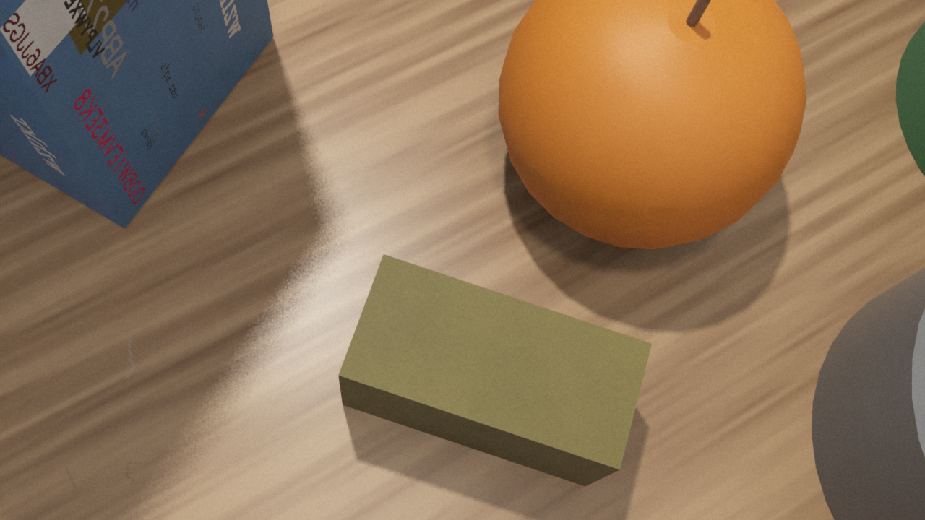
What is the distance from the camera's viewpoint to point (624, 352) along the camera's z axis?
210 millimetres

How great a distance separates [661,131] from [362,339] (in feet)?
0.255

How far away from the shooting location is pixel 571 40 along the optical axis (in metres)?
0.205

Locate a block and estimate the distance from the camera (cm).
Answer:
[493,373], 20.6 cm

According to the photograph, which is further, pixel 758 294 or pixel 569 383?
pixel 758 294

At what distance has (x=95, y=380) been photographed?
23.1 centimetres

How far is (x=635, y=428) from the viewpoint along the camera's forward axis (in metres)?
0.240

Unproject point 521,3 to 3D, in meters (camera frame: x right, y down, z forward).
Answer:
(0.017, -0.076, 0.279)

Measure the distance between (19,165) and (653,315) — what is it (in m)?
0.170

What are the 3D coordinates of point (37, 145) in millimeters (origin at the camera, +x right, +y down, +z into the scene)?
(-96, -26, 214)

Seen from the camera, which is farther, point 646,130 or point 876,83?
point 876,83

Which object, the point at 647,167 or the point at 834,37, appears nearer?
the point at 647,167

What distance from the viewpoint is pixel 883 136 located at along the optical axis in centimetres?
27.5

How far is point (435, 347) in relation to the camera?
207 millimetres

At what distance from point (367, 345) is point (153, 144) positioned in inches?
3.08

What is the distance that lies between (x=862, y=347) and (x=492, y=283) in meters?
0.092

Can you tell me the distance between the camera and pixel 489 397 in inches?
8.04

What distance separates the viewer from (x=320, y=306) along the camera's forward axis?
24.3 cm
